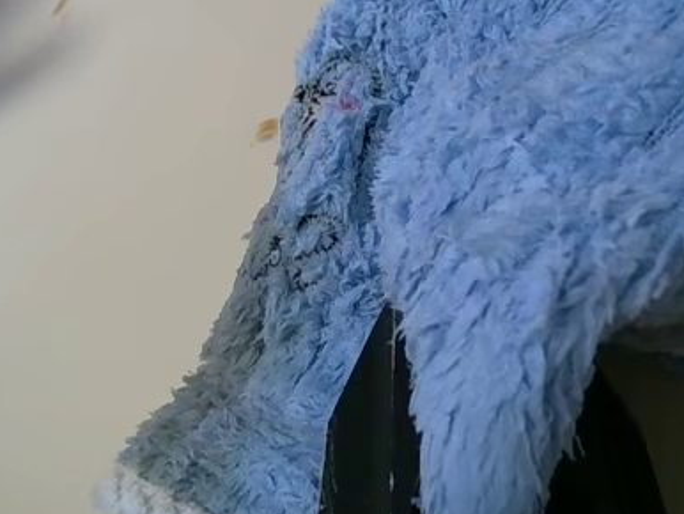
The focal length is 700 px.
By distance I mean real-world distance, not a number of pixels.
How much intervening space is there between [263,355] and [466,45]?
5.8 centimetres

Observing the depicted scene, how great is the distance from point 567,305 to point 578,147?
0.022m

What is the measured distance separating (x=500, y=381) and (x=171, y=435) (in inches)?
2.24

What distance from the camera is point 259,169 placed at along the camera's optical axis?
7.68 inches

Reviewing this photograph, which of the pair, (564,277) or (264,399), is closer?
(564,277)

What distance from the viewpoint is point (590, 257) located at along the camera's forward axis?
7.1 centimetres

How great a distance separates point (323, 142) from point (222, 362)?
0.038 meters

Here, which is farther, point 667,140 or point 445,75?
point 445,75

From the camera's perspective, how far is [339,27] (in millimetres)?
119

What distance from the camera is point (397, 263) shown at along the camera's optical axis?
0.090m

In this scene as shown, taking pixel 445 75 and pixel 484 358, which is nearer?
pixel 484 358

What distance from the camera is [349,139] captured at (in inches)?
4.37

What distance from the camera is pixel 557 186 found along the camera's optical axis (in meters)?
0.079

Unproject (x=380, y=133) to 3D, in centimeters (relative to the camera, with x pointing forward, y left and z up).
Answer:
(11.2, -0.6, 2.0)

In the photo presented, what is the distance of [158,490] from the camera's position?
0.330 ft

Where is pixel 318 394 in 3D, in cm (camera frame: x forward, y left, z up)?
(10.4, 0.3, -2.0)

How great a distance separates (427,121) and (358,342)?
34 millimetres

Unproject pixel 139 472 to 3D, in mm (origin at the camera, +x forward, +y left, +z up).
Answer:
(103, 29, -31)

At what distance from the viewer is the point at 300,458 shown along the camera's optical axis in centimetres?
9.9

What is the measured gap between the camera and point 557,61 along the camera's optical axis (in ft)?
0.301

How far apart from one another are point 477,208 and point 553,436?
0.029 meters
